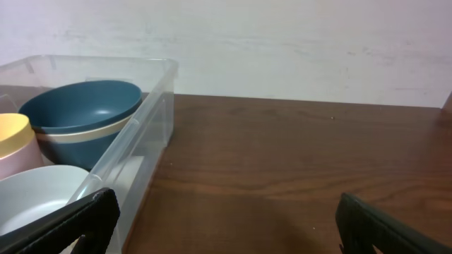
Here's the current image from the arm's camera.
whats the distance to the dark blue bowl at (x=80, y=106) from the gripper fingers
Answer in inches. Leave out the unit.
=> 15.4
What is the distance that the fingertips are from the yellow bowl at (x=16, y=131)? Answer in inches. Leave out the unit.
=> 10.5
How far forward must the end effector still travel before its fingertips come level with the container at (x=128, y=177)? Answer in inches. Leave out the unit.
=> 4.7
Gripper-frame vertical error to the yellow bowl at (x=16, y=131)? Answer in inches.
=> down: 1.4
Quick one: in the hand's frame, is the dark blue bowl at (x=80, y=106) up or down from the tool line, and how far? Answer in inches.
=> down: 2.4
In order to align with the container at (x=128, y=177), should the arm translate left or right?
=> left
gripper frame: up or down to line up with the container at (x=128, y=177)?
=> down
